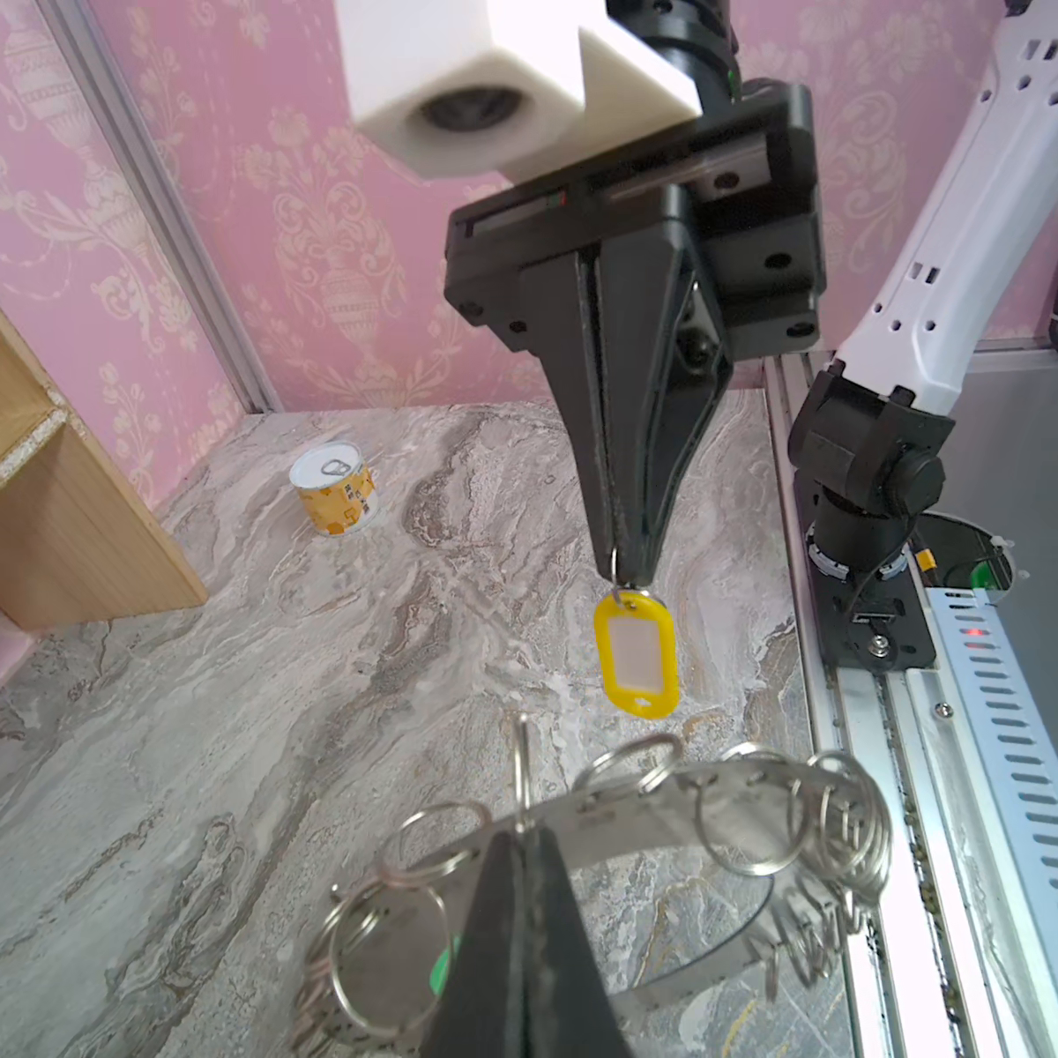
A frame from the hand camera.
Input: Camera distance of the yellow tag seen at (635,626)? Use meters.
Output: 0.17 m
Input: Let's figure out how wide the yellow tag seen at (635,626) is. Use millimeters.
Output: 21 mm
